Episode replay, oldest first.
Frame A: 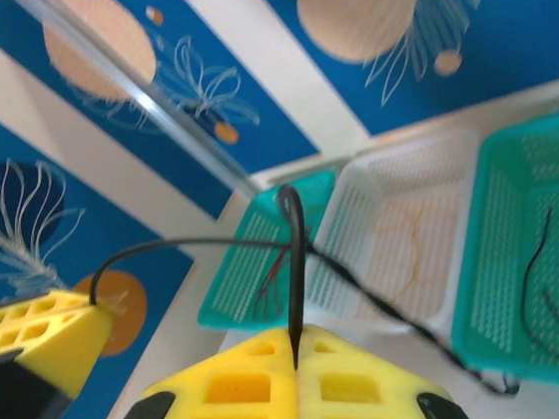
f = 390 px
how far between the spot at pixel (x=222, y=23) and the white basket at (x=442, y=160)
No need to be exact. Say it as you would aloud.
forty-four centimetres

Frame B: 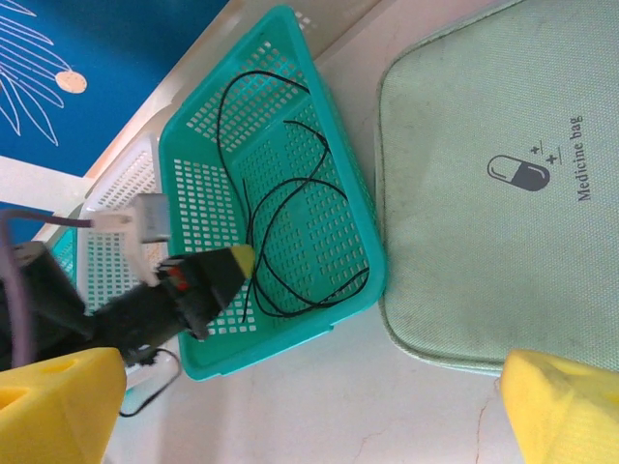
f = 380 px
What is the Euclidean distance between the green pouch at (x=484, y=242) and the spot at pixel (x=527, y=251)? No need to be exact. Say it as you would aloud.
three centimetres

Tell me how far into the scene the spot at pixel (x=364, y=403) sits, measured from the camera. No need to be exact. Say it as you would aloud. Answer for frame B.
thirty-eight centimetres

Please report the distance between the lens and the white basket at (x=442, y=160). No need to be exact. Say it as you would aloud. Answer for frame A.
sixty-seven centimetres

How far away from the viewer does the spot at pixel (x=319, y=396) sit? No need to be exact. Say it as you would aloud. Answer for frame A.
six centimetres

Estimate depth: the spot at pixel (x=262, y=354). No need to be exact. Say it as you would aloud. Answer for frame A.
eight centimetres

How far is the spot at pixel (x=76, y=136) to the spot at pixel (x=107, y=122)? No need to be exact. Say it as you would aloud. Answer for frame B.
six centimetres

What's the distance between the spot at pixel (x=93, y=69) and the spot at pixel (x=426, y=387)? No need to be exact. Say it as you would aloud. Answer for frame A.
ninety-two centimetres

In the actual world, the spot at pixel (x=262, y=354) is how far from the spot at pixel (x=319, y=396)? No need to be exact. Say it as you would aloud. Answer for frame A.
two centimetres

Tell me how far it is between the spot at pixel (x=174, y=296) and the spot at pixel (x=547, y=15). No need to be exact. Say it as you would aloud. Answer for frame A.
eighty-one centimetres

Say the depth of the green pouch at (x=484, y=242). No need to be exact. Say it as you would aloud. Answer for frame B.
twenty-five centimetres

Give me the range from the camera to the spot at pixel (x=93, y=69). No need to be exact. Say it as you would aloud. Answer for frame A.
eighty-two centimetres

